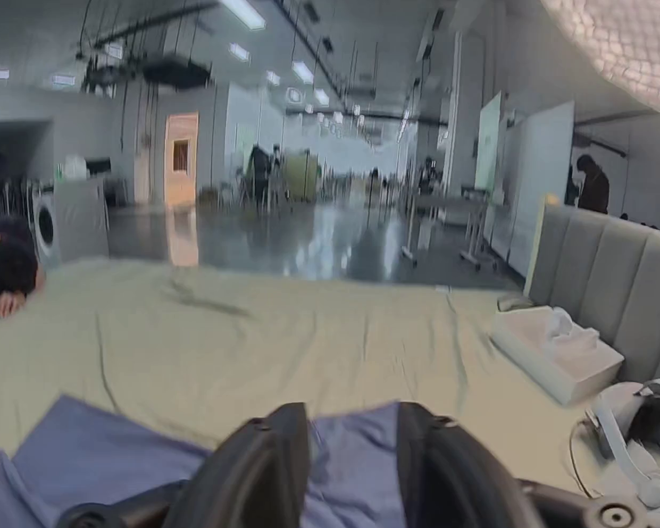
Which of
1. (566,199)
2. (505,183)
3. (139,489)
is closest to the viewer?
(139,489)

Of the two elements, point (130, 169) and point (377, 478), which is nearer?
point (377, 478)

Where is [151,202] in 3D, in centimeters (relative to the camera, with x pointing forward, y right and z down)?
(693.6, -461.2, -161.7)

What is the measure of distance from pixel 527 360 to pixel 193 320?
0.79 m

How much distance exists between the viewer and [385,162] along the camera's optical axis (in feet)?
22.40

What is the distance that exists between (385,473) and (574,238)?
2.711 feet

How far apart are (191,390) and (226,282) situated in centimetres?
54.4

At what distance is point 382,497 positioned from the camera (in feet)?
0.97

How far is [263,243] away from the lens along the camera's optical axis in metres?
3.72

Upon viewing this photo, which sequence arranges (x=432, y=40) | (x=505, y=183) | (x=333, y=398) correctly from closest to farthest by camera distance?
(x=333, y=398) < (x=505, y=183) < (x=432, y=40)

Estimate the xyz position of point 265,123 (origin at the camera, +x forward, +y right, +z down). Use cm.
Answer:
(720.5, -169.5, -362.5)

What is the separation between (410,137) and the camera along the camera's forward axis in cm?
661.5

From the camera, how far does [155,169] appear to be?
22.265 ft

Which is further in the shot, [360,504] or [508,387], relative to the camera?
[508,387]

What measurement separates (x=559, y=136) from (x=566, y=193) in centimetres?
57.3

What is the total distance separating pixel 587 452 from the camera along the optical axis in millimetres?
306

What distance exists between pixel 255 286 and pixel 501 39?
22.612ft

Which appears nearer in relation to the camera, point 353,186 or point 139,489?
point 139,489

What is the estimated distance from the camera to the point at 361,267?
9.666 ft

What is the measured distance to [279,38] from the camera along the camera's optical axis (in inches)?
224.56

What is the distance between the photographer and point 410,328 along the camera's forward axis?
2.395ft

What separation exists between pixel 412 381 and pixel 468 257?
3.21 m

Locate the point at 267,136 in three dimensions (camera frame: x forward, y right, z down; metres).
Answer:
(7.208, -1.600, -3.238)
